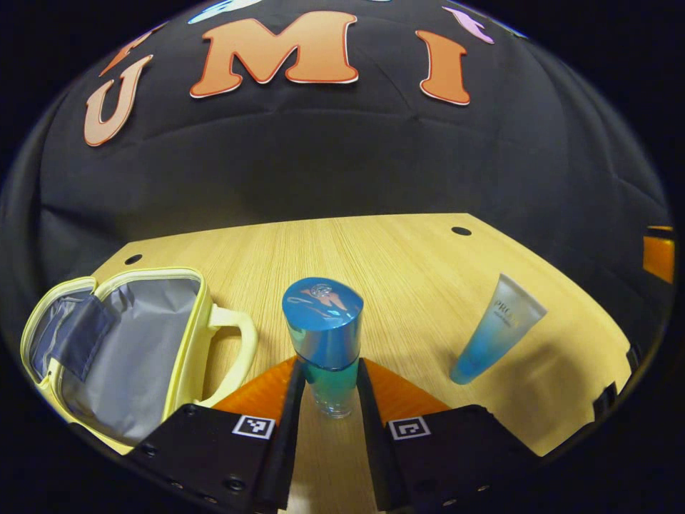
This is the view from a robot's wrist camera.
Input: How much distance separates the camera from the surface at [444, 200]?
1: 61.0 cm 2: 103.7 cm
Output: 1: 61.0 cm
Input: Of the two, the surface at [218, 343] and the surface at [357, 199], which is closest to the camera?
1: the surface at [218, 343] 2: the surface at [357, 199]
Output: 1: the surface at [218, 343]
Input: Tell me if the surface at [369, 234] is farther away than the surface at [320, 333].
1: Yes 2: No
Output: 1: Yes
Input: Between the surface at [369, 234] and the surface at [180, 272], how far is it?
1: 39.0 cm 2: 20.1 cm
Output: 1: 39.0 cm
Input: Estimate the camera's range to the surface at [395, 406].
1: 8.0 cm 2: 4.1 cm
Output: 1: 8.0 cm
